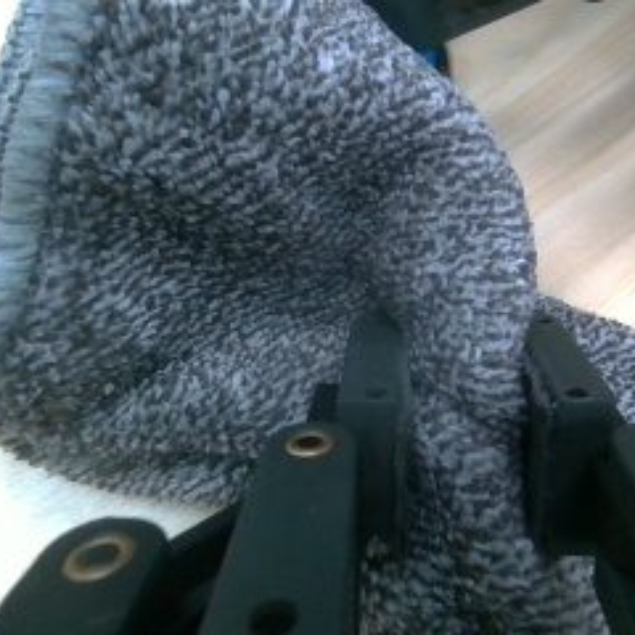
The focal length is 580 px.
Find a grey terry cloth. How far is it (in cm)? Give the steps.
Position in the image: (247, 181)
Edge pixels: (217, 500), (434, 73)
Size in the image = √((434 - 217)² + (500 - 73)²) = 479 px
Actual size ≈ 7.4 cm
Depth = focal length × actual size / size in the image = 580 × 7.4 / 479 = 9.0 cm
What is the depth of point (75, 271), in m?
0.08
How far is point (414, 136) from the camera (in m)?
0.08
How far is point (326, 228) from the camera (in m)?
0.09
